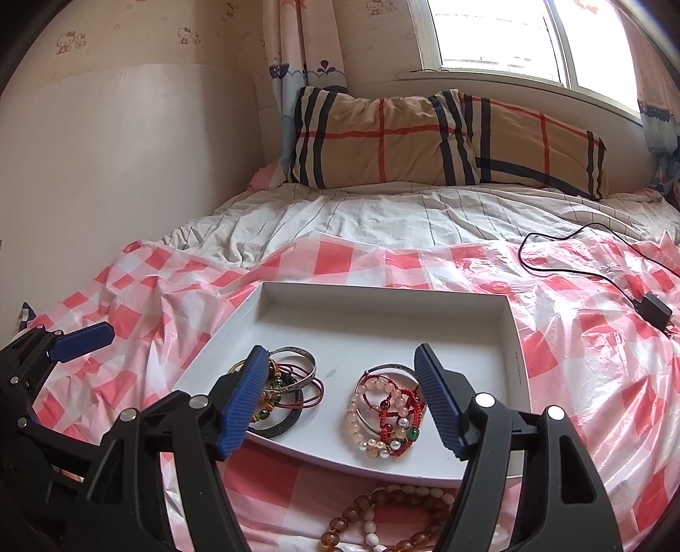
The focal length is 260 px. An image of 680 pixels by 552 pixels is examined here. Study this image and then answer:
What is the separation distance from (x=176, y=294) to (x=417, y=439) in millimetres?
339

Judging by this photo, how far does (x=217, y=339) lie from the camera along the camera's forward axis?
252 millimetres

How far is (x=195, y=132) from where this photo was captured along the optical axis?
725 millimetres

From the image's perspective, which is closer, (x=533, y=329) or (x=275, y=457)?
(x=275, y=457)

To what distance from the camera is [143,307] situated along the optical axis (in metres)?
0.338

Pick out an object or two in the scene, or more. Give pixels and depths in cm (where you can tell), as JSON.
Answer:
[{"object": "adapter", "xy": [655, 309]}, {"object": "amber bead strand", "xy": [382, 522]}, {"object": "white tray", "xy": [382, 306], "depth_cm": 28.1}]

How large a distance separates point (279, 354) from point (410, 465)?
0.170 metres

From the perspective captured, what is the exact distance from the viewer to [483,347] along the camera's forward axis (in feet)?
0.730

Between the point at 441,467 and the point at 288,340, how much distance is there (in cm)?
19.8

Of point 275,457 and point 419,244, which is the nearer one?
point 275,457

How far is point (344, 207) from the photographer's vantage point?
2.247 feet

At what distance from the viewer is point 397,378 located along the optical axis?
0.214m

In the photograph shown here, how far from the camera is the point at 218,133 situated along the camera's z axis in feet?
2.722

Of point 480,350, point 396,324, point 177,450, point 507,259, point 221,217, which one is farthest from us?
point 221,217

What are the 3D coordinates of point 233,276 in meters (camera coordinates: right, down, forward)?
(-0.203, -0.016, 0.464)

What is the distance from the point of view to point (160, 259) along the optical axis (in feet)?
1.617

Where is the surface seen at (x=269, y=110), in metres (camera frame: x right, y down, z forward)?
(-0.332, -0.806, 0.981)

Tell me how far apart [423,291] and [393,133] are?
2.170 ft
